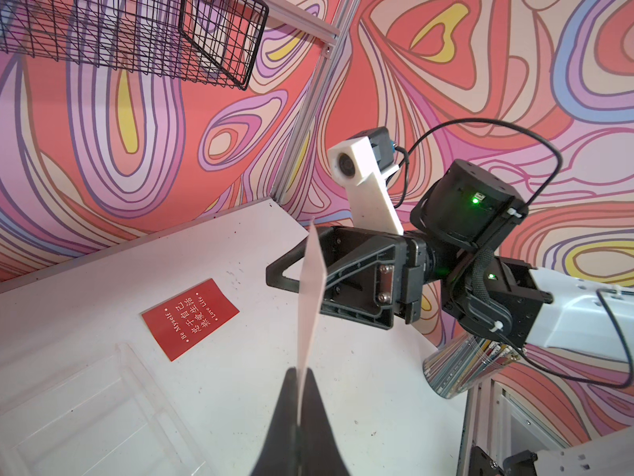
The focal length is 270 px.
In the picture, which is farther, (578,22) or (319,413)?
(578,22)

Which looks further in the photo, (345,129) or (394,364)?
(345,129)

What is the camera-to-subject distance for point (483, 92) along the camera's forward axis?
54.8cm

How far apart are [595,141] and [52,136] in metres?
0.860

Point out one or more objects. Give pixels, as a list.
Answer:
- edge-on postcard [312, 284]

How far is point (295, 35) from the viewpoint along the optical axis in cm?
58.3

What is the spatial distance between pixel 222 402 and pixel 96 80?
0.480 metres

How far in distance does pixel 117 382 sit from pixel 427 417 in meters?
0.557

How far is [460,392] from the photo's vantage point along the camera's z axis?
603mm

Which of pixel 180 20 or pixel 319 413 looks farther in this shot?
pixel 180 20

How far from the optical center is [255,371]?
461mm

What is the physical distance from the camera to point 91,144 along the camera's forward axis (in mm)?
389

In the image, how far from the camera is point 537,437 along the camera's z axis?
0.655 metres

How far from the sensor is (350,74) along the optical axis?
67.4 centimetres

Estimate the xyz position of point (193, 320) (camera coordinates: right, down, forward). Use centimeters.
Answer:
(-22.6, 14.0, 47.2)

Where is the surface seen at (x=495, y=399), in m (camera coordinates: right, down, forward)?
(0.420, 0.359, 0.673)

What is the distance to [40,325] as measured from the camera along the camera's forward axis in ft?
1.186

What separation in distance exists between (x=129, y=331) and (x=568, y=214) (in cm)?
80.8
